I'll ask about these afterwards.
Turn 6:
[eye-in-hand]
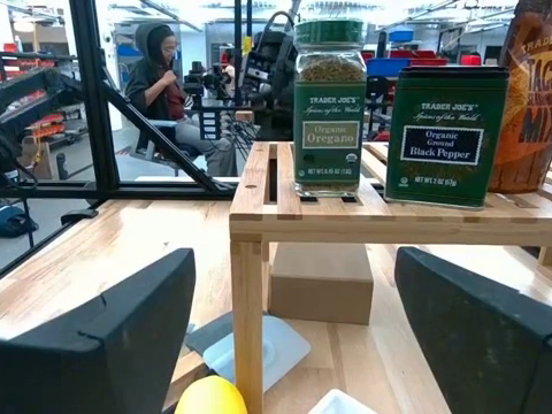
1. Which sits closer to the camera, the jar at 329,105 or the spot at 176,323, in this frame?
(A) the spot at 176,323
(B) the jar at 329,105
A
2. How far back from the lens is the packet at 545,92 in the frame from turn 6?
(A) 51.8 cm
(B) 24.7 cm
B
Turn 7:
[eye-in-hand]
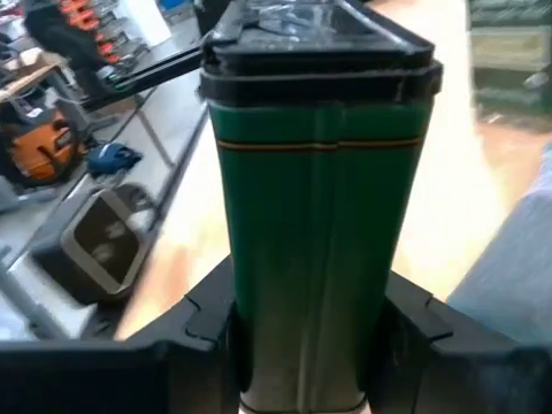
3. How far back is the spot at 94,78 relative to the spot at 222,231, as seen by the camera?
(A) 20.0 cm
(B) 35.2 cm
B
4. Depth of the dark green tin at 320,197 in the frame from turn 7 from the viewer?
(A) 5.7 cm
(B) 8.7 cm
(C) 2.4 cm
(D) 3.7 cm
A
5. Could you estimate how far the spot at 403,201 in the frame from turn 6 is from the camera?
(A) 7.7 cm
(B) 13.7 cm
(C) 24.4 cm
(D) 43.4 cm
C
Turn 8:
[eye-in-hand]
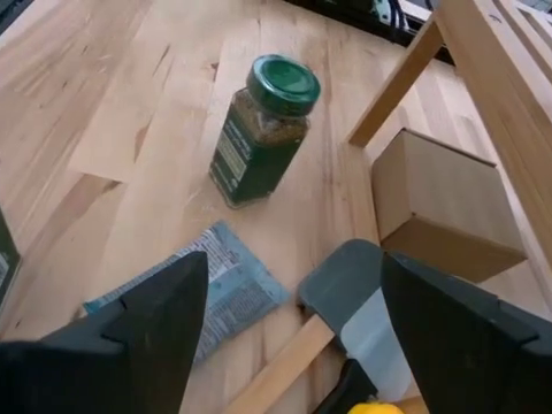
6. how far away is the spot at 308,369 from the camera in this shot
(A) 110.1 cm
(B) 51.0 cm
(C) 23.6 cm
C
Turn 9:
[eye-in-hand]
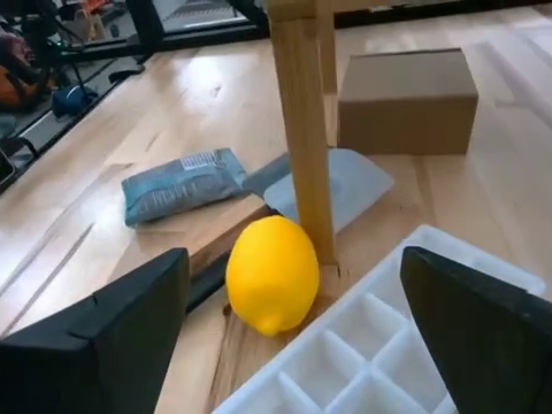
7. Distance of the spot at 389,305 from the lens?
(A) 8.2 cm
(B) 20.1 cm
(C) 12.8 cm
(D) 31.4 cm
B
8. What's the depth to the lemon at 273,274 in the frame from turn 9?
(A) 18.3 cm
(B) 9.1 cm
A
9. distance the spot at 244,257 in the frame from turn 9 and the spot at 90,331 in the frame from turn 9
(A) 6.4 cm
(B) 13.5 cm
B
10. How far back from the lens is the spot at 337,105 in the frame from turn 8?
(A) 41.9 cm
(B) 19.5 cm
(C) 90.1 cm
A
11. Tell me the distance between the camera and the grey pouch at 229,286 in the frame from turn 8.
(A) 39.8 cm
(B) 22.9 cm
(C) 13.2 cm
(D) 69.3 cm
B
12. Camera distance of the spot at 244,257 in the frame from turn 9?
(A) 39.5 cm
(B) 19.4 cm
B
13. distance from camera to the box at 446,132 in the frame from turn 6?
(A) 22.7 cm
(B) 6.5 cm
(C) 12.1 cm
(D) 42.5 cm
A
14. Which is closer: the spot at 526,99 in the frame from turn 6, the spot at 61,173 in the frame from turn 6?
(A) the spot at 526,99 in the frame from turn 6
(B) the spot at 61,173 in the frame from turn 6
A
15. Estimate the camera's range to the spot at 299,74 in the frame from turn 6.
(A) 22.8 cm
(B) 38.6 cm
A
